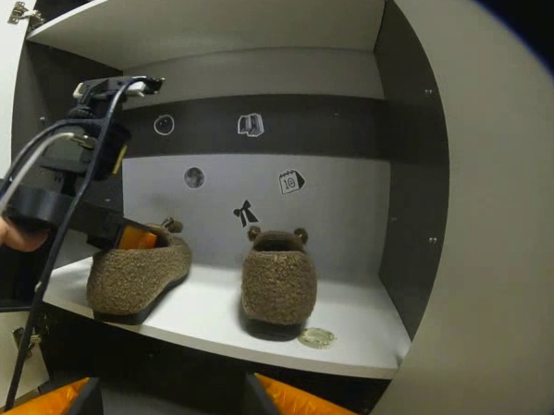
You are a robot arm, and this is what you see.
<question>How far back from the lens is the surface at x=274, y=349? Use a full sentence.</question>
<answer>The distance between the lens and the surface at x=274, y=349 is 23.0cm.</answer>
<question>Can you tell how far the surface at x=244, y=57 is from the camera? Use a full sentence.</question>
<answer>Measured from the camera, the surface at x=244, y=57 is 49.0cm away.</answer>
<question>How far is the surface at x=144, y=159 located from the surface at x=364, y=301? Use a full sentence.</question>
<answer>The actual distance between the surface at x=144, y=159 and the surface at x=364, y=301 is close to 47.1cm.</answer>
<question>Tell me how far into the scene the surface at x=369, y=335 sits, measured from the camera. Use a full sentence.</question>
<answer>The camera's distance to the surface at x=369, y=335 comes out to 26.6cm.</answer>
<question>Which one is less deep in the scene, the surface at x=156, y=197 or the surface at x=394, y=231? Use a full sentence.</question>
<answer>Of the surface at x=394, y=231 and the surface at x=156, y=197, the one nearer the lens is the surface at x=394, y=231.</answer>
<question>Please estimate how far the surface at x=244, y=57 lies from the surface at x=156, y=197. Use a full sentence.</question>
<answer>The actual distance between the surface at x=244, y=57 and the surface at x=156, y=197 is close to 35.3cm.</answer>
